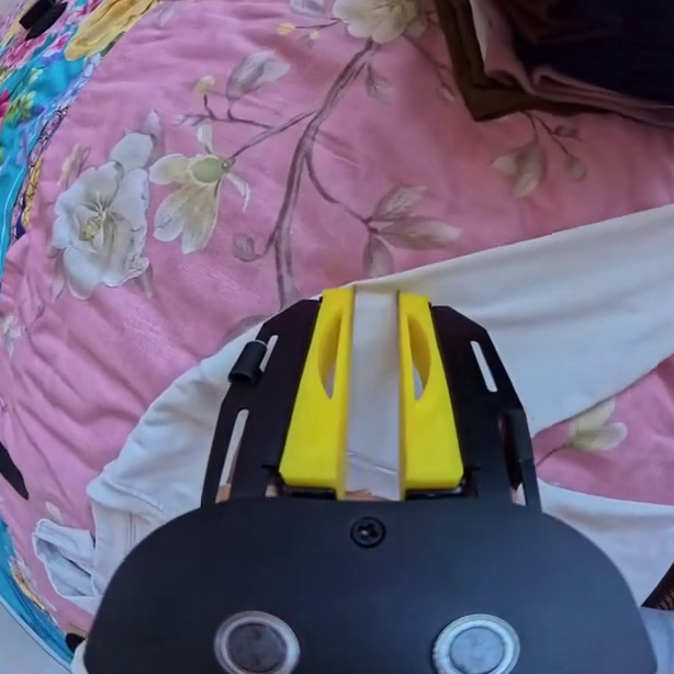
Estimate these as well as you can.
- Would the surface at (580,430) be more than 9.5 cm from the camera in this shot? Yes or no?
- Yes
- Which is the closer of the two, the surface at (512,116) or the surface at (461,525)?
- The surface at (461,525)
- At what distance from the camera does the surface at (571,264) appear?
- Roughly 16.5 cm
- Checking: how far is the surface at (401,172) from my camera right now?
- Roughly 18.7 cm
